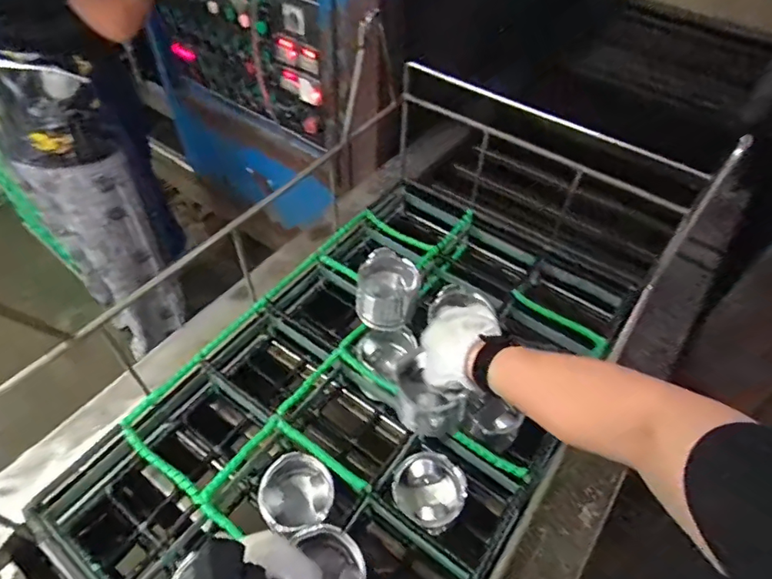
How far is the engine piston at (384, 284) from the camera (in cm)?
77.1
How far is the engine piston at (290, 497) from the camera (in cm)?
65.2
